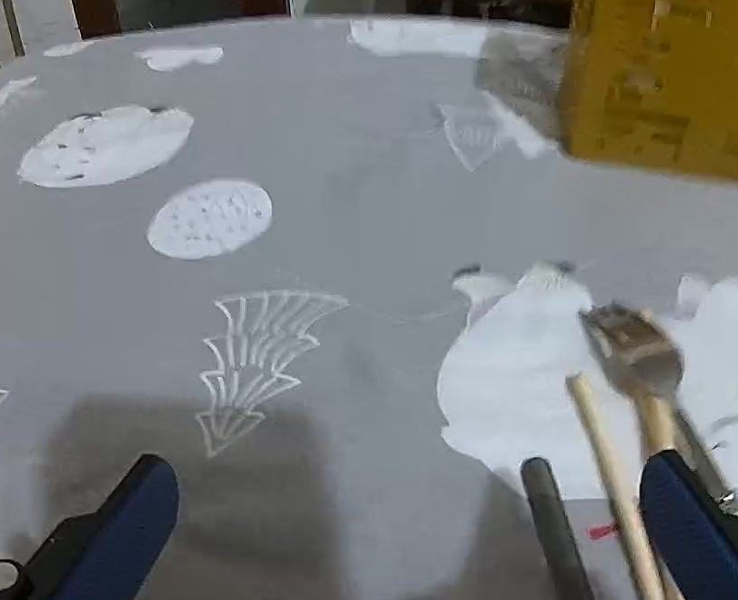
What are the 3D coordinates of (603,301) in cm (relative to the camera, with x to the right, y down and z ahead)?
(9.5, 0.1, 21.5)

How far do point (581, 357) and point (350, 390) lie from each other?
8.5 centimetres

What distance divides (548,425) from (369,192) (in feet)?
0.474

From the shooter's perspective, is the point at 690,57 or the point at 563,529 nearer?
the point at 563,529

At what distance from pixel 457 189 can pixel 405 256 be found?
0.054 metres

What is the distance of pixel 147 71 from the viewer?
0.392 meters

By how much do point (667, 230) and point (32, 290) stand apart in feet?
1.001

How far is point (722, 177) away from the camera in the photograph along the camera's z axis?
272mm

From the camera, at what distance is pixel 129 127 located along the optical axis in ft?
1.090

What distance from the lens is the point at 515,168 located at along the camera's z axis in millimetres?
280

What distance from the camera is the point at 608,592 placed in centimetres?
13.6

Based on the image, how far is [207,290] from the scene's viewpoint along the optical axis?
22.8 centimetres

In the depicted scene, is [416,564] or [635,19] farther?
[635,19]

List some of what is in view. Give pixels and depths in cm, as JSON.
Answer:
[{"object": "fork", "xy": [634, 350], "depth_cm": 19.0}, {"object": "grey cloth", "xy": [316, 196], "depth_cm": 27.0}]

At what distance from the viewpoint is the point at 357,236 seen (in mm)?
247

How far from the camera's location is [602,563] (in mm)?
143

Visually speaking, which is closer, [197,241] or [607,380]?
[607,380]

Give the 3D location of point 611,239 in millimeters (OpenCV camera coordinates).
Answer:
(111, -28, 241)
